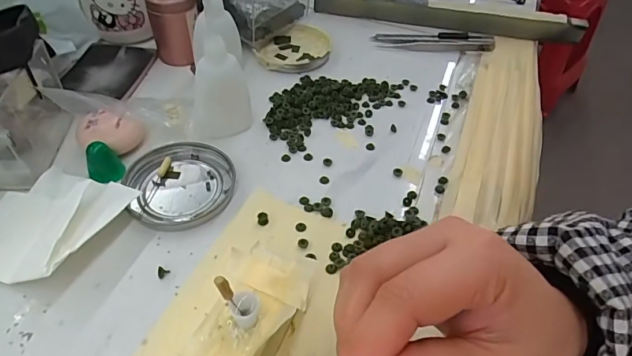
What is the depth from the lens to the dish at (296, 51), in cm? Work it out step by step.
Edge pixels: (251, 49), (332, 49)
True span across the view ≈ 8.3 cm
Span in the image = 332 − 251 = 81 px
Focal length ≈ 430 px
Depth = focal length × true span ÷ span in the image = 430 × 8.3 ÷ 81 = 44.1 cm
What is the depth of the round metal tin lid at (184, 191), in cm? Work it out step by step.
Edge pixels: (120, 182), (236, 181)
True span across the view ≈ 8.5 cm
Span in the image = √((236 − 120)² + (182 − 181)²) = 116 px
Depth = focal length × true span ÷ span in the image = 430 × 8.5 ÷ 116 = 31.5 cm
